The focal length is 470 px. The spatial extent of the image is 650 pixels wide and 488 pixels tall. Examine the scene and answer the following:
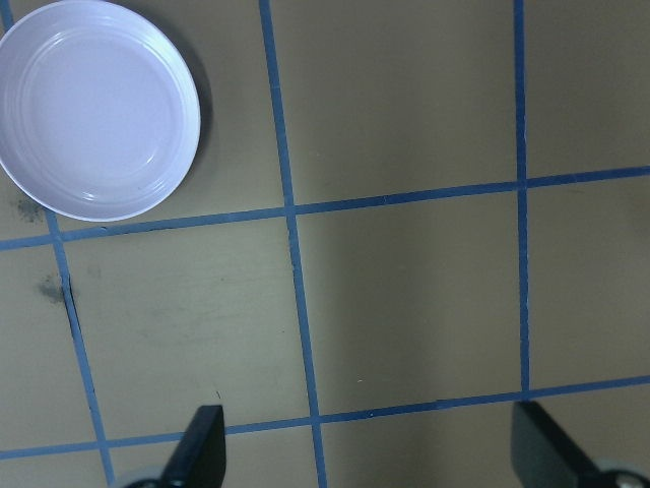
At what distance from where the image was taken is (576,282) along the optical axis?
508mm

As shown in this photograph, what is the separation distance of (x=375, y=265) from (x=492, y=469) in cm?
28.6

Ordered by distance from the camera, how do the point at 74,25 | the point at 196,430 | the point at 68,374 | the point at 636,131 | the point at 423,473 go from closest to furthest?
the point at 196,430, the point at 74,25, the point at 636,131, the point at 68,374, the point at 423,473

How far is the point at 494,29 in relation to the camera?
0.45 m

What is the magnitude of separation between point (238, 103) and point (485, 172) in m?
0.26

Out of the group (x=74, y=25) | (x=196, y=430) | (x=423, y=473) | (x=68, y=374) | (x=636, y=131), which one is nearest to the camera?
(x=196, y=430)

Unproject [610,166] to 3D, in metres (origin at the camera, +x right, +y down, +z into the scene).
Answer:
(0.289, -0.077, 0.483)

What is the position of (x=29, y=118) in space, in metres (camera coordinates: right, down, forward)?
(-0.289, -0.118, 0.449)

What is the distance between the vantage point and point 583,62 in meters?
0.46

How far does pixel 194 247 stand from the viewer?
19.15 inches

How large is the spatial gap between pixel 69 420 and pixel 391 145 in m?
0.46

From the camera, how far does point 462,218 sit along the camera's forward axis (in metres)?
0.49

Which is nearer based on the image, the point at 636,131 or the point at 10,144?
the point at 10,144

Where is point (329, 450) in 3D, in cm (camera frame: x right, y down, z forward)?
(-0.1, 24.1, 53.9)

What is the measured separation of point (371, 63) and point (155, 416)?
44.1 cm

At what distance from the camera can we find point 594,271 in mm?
506

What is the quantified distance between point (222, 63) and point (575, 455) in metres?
0.44

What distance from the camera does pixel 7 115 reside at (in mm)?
441

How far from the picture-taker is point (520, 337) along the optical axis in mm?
518

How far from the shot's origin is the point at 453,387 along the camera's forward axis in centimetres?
52.8

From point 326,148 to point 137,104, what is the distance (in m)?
0.19

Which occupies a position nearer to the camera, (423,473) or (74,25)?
(74,25)
